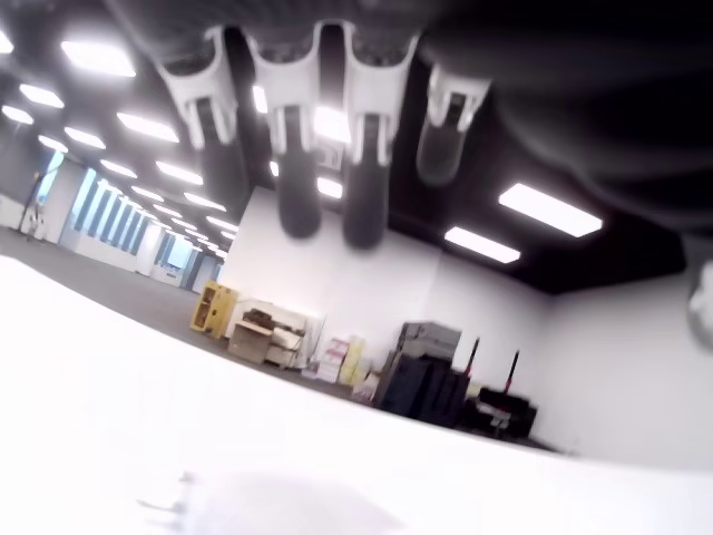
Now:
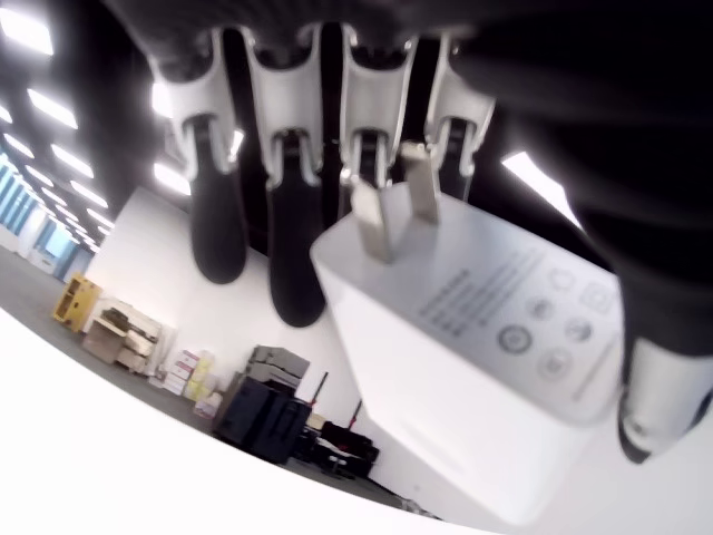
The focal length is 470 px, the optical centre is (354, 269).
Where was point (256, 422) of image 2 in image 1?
[418, 398]
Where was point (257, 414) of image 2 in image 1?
[416, 389]
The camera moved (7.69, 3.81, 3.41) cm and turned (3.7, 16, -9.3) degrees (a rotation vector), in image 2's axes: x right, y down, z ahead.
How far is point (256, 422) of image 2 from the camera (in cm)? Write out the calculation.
Match in image 1: (418, 398)
Lens distortion: too large to triangulate
Estimated depth ≈ 397.2 cm
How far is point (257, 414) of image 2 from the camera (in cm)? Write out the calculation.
Match in image 1: (416, 389)
Lens distortion: too large to triangulate
Estimated depth ≈ 400.8 cm
